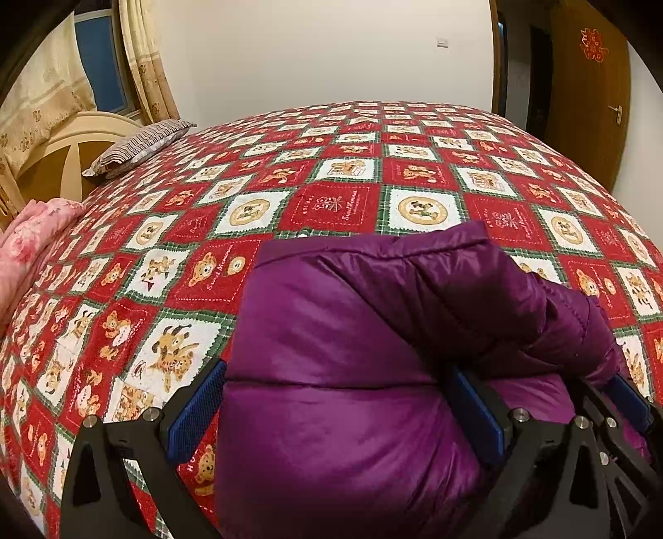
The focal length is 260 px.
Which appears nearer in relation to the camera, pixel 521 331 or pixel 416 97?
pixel 521 331

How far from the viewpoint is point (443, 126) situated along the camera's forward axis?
513mm

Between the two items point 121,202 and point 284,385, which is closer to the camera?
point 284,385

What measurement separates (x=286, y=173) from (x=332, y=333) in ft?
1.03

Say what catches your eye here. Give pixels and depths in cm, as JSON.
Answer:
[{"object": "red teddy-bear quilt", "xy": [339, 207], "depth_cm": 25.6}, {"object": "striped pillow", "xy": [137, 144], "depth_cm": 79.9}, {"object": "shiny purple padded jacket", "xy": [331, 372], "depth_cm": 8.3}, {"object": "folded purple puffer jacket", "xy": [352, 372], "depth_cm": 8.4}]

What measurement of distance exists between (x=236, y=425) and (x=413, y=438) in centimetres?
6.0

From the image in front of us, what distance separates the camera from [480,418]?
6.7 cm

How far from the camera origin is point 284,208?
26.7cm

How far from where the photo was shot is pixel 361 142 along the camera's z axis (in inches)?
16.50

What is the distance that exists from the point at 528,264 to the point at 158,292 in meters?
0.36

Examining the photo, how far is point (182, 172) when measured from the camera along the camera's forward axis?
0.49 metres

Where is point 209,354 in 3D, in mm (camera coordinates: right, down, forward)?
(-87, 48, 161)

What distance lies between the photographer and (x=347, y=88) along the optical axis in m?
1.50

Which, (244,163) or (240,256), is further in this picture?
(244,163)

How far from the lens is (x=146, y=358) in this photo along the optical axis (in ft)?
0.54

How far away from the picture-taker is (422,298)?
85mm

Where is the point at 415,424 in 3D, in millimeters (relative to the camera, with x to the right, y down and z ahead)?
(28, 48, 76)

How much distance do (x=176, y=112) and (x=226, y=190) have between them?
1.68 meters
